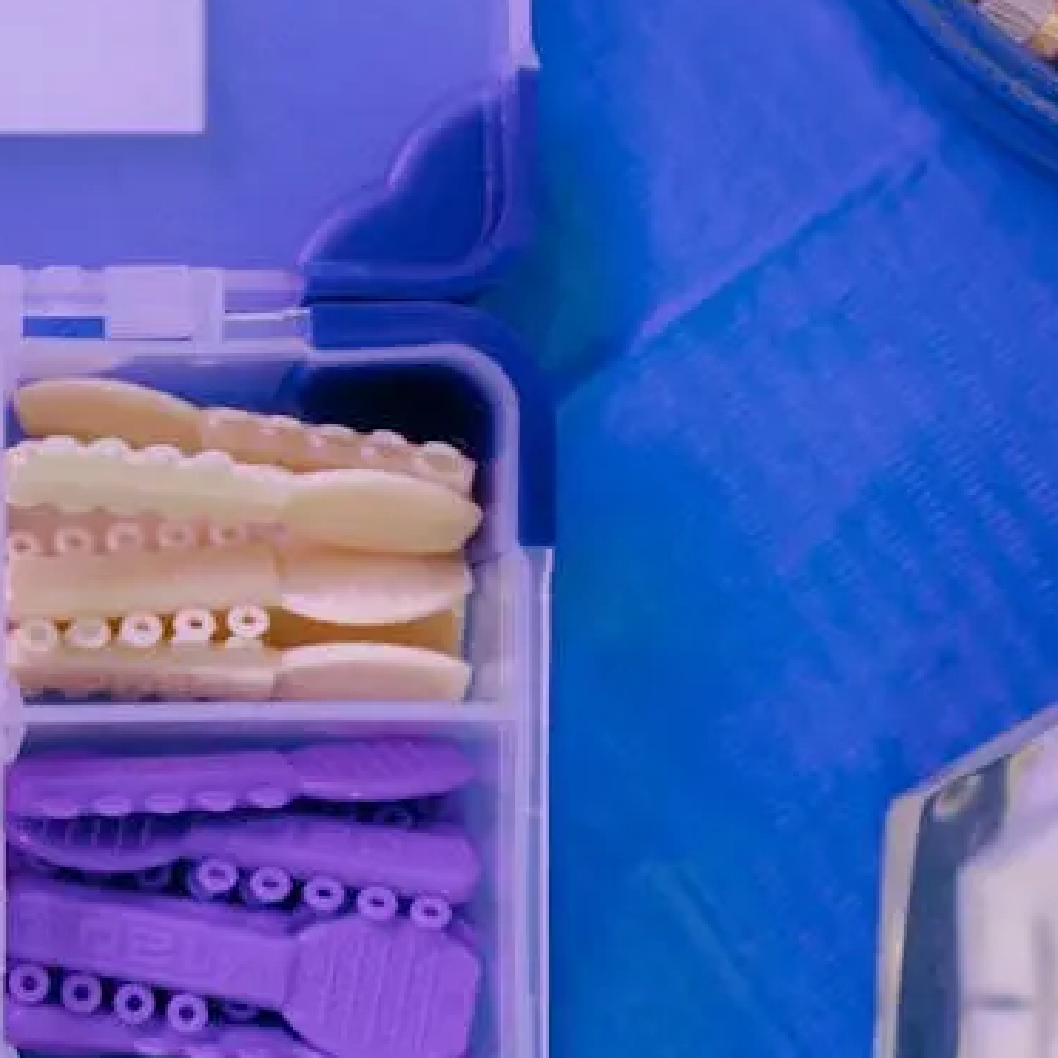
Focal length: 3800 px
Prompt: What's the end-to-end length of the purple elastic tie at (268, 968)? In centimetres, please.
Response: 4.0 centimetres

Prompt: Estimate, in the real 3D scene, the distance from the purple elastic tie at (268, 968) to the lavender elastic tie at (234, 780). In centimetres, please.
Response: 1.6 centimetres

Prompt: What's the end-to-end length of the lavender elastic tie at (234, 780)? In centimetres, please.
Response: 3.9 centimetres

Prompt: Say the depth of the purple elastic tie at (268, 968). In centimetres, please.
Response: 31.8 centimetres

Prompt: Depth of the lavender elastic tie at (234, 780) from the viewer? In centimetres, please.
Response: 32.1 centimetres

